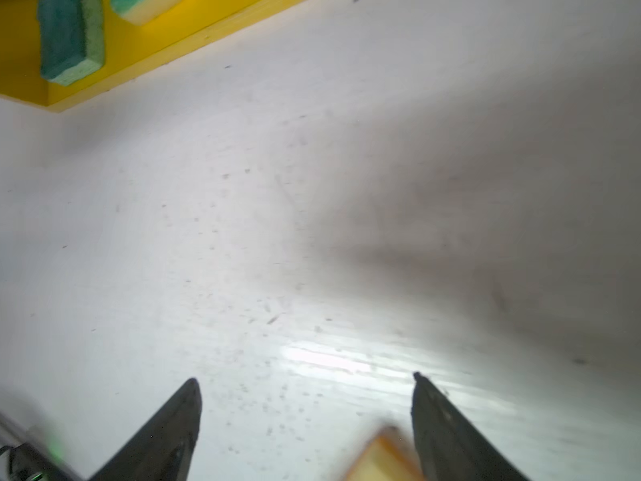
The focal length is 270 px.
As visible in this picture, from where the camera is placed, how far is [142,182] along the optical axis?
0.225 metres

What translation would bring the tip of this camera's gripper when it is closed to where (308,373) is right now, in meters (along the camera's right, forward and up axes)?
(-0.003, 0.069, -0.026)

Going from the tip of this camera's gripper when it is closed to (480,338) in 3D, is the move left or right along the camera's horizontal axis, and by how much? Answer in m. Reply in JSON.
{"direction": "right", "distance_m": 0.077}

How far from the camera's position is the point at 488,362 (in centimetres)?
12.5

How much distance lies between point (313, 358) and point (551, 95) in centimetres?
16.2

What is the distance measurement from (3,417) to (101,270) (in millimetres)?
403

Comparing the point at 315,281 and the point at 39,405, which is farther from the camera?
the point at 39,405

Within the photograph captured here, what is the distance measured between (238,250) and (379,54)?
5.32 inches

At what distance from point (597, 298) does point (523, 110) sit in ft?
0.243

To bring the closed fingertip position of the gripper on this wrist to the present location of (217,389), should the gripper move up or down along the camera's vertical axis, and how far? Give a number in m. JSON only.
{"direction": "down", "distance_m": 0.054}

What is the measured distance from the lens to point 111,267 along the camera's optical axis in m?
0.253

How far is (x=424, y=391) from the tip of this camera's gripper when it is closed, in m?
0.039

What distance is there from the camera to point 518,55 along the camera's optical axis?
4.52 inches

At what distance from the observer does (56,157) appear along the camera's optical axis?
0.291 m

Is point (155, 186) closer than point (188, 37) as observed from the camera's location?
No

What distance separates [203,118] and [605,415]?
255 millimetres

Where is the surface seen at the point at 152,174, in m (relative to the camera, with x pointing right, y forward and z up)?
(-0.142, 0.219, 0.052)

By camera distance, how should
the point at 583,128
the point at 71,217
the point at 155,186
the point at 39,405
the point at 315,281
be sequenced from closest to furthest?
1. the point at 583,128
2. the point at 315,281
3. the point at 155,186
4. the point at 71,217
5. the point at 39,405

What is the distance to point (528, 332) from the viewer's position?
4.68 inches

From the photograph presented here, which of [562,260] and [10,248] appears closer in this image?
[562,260]

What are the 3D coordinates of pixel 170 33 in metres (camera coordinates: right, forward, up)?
(-0.107, 0.184, 0.137)

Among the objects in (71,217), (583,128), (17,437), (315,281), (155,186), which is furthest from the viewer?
(17,437)

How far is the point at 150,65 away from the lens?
205mm

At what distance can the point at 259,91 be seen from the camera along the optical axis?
16.9 cm

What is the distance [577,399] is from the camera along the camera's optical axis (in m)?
0.114

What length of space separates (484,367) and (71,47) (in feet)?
1.145

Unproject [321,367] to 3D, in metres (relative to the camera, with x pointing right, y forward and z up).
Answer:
(0.000, 0.161, -0.070)
